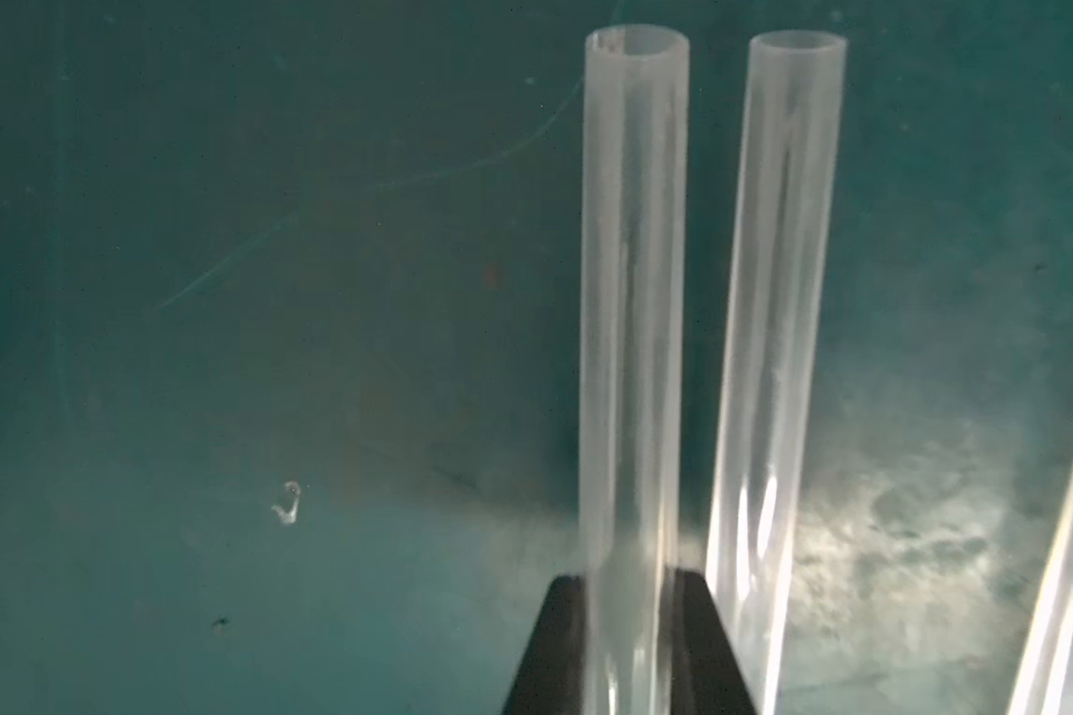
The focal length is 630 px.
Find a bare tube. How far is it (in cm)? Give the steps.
Location: (634, 120)
Edge pixels: (581, 435), (677, 437)
Size in pixels = √((677 − 581)² + (437 − 435)²) = 96 px
True size ≈ 1.7 cm
Depth = focal length × true size / size in pixels = 630 × 1.7 / 96 = 11.2 cm
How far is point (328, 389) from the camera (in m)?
0.12
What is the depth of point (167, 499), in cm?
12.4
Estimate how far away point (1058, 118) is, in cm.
10.3
